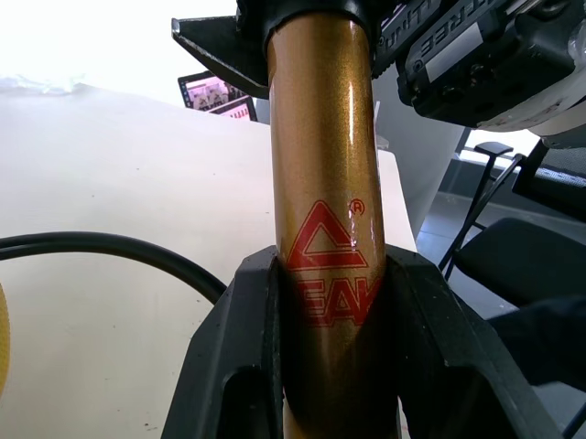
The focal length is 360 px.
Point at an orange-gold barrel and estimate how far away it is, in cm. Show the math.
Position in the image: (328, 212)
Edges: (276, 228), (381, 224)
Span in pixels = √((381 − 276)² + (228 − 224)²) = 105 px
Actual span ≈ 2.3 cm
Depth = focal length × actual span / span in pixels = 360 × 2.3 / 105 = 7.9 cm
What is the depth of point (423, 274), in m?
0.07
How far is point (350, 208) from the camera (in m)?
0.08
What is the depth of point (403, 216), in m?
0.43
